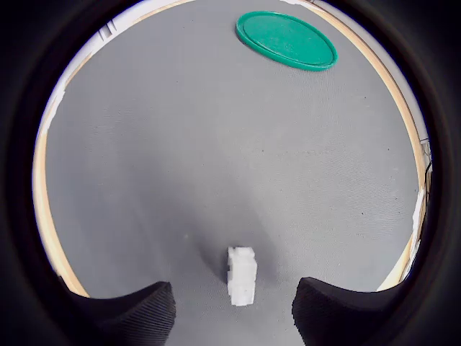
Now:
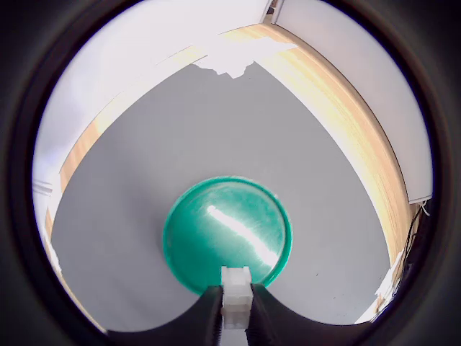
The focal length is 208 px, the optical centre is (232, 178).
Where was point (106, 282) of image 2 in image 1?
[132, 60]
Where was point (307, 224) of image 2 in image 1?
[344, 57]
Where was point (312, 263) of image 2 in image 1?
[357, 83]
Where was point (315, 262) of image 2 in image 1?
[359, 85]
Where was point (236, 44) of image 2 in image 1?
out of view
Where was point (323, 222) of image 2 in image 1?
[355, 65]
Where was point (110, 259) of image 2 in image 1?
[164, 36]
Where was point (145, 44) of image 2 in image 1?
out of view
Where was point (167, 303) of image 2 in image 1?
[211, 60]
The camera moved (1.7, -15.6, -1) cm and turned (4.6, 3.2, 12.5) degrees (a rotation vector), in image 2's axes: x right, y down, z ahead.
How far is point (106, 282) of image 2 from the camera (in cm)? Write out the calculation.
In image 1: (132, 60)
Lens distortion: too large to triangulate
Estimated depth: about 11.2 cm
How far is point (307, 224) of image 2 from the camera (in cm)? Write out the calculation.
In image 1: (344, 57)
Lens distortion: too large to triangulate
Estimated depth: about 13.7 cm
